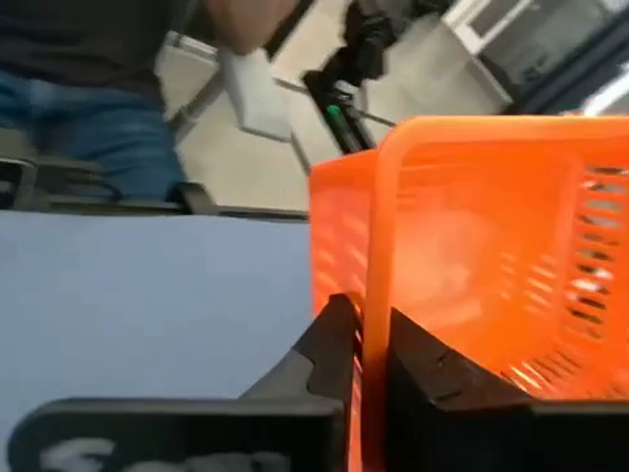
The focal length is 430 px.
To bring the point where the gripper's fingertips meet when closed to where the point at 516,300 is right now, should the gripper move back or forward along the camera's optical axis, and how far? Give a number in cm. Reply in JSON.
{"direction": "forward", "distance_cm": 5.3}

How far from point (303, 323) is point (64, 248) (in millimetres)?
212

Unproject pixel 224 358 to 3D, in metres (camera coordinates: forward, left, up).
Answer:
(0.327, 0.070, -0.095)

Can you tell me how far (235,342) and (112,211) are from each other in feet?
0.491

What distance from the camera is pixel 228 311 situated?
1.178 feet

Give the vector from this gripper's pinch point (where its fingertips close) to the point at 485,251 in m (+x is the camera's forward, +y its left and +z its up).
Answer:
(0.045, -0.051, 0.013)

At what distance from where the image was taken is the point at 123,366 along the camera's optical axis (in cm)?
27.6

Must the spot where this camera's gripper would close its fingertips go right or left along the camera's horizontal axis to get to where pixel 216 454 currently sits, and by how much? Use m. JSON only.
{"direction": "left", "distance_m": 0.019}

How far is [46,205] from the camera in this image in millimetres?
315

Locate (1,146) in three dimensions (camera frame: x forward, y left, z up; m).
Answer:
(0.286, 0.213, 0.061)

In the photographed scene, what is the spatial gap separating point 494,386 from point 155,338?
283mm

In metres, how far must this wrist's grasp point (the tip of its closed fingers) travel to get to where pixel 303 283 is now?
0.335

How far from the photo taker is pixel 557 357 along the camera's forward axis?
0.168 meters

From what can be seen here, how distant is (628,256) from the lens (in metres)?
0.155

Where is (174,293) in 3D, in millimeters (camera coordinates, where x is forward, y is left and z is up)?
(336, 111, -45)

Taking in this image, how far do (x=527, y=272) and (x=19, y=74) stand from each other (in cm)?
56.4

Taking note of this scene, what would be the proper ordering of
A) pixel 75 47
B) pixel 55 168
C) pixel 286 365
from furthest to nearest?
pixel 75 47 > pixel 55 168 > pixel 286 365

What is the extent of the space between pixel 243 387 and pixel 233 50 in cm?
51.6

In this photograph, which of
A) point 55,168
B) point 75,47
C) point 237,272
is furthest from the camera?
point 75,47

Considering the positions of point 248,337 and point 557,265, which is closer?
point 557,265

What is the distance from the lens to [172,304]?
1.075 ft

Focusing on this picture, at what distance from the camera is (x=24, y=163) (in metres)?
0.288

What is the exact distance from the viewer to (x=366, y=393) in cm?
8.1

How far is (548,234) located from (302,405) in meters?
0.155

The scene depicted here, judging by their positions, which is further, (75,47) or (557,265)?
(75,47)

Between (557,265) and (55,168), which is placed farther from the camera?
(55,168)

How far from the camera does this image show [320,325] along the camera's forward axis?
0.276 feet
